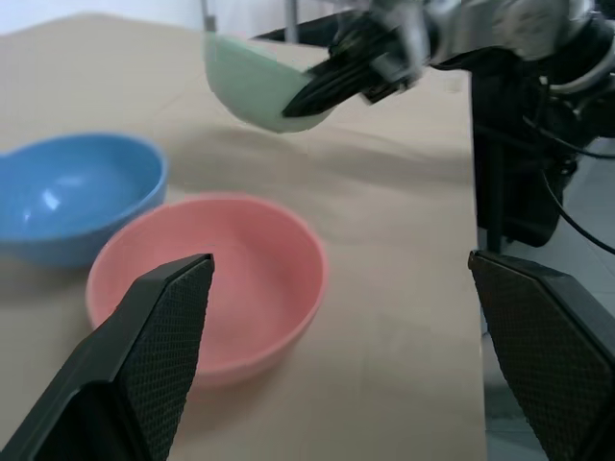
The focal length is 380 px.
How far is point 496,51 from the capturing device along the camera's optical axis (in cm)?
33.4

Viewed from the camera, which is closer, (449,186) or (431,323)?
(431,323)

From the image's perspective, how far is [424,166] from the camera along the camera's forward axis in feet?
1.34

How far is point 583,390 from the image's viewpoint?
0.203 ft

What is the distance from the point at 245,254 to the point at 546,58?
0.30 meters

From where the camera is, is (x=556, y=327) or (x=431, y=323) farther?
(x=431, y=323)

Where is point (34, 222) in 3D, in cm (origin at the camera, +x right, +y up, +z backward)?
(-20.9, 0.8, -28.5)

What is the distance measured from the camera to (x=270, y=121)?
0.37m

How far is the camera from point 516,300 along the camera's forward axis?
0.263ft

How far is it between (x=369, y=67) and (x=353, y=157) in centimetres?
11.7

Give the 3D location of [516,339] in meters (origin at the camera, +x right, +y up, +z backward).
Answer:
(0.045, -0.023, -0.080)

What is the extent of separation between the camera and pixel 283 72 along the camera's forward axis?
0.32 metres

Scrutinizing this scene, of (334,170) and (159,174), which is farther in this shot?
(334,170)

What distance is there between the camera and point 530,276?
76 mm

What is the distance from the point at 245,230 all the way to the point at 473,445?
192 mm

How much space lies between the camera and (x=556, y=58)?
315 millimetres

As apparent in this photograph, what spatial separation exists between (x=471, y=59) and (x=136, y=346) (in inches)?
15.07
